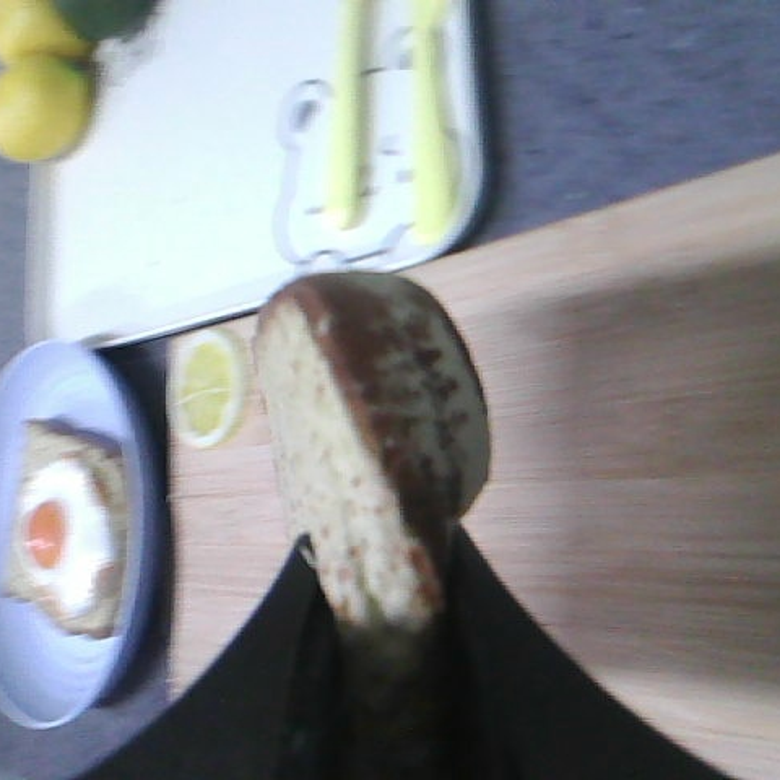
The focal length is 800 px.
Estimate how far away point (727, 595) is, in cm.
21.6
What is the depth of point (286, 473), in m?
0.111
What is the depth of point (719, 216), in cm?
23.2
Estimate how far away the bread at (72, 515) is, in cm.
43.0
